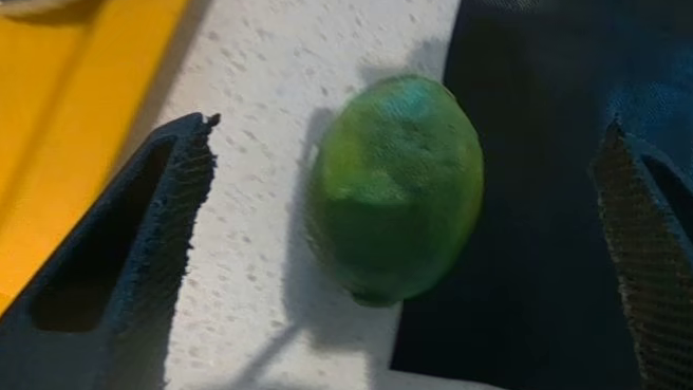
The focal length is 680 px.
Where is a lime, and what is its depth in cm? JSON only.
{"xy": [396, 187], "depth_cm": 21.0}
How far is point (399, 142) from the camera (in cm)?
21.1
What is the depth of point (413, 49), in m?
0.274
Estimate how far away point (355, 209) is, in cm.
21.5
